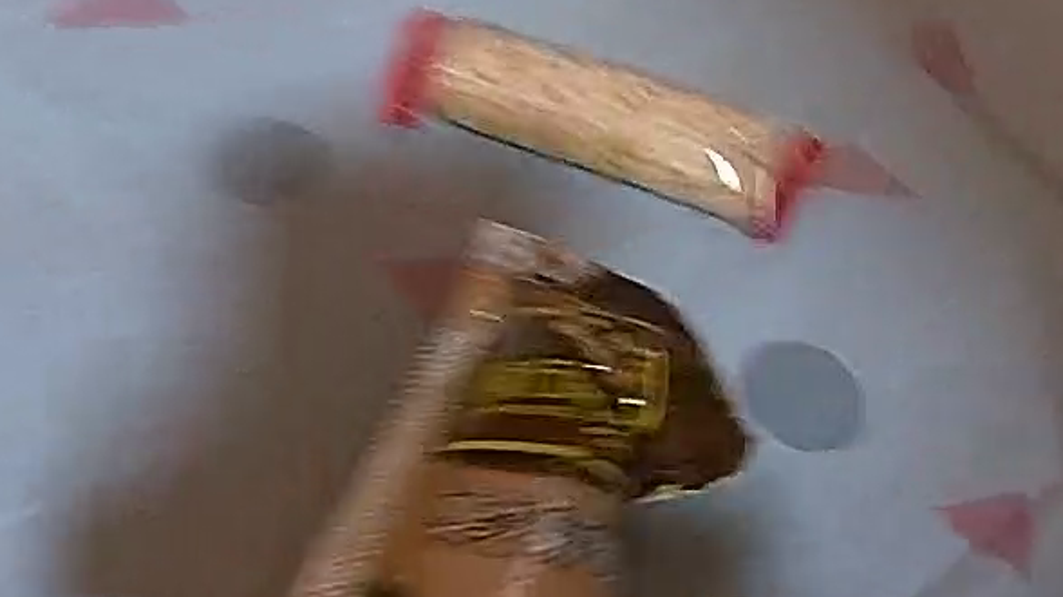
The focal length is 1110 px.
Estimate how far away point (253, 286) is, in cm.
25.5
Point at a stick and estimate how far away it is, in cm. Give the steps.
Pixel: (604, 127)
Edge pixels: (390, 58), (808, 189)
Size in pixels = √((808 - 390)² + (189 - 58)²) = 438 px
Physical size ≈ 11.6 cm
Distance from the camera = focal length × physical size / size in pixels = 1110 × 11.6 / 438 = 29.4 cm
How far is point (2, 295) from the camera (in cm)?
24.8
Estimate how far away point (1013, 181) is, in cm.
29.5
